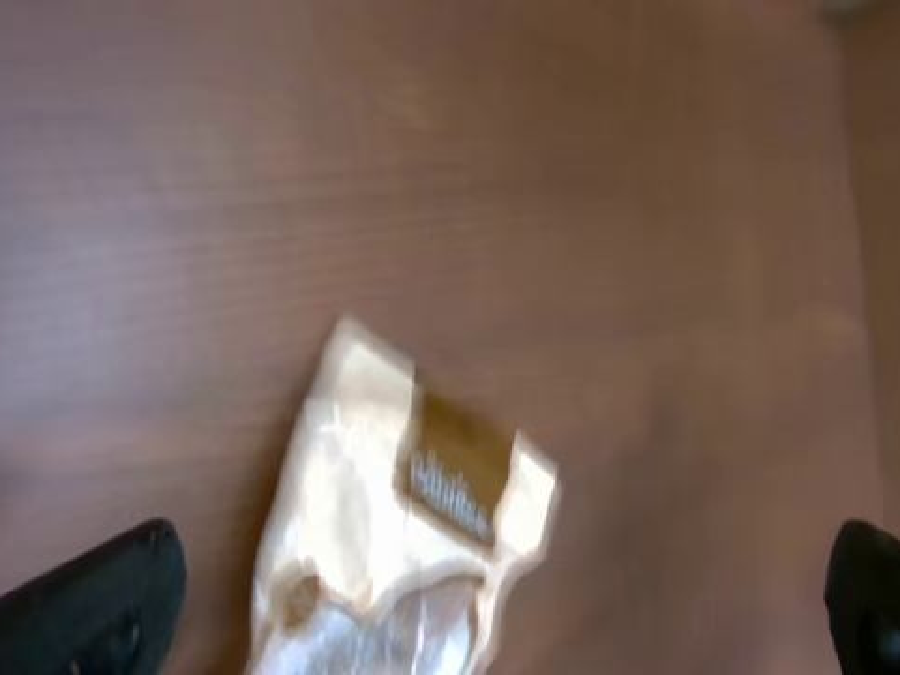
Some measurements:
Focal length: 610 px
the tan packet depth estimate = 269 mm
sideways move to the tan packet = 38 mm left
